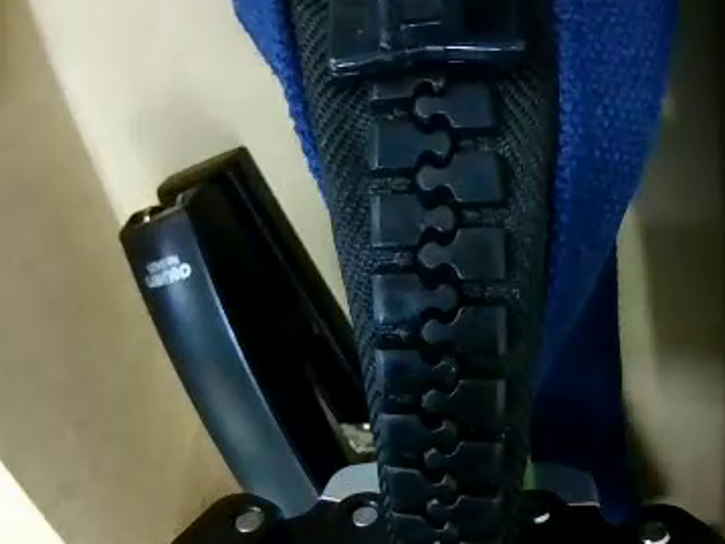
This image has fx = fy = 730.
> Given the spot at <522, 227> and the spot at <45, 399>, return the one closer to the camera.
The spot at <522, 227>
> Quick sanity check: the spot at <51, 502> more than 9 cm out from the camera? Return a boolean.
True
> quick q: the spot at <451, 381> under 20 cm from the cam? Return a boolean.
True
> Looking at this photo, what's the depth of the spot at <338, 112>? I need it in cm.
About 8.0 cm
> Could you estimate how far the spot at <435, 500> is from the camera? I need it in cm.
About 8.4 cm
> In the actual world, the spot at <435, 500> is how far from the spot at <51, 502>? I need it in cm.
About 15.7 cm
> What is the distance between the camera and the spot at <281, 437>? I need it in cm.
About 19.8 cm
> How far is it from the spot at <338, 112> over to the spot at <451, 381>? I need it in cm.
About 3.2 cm
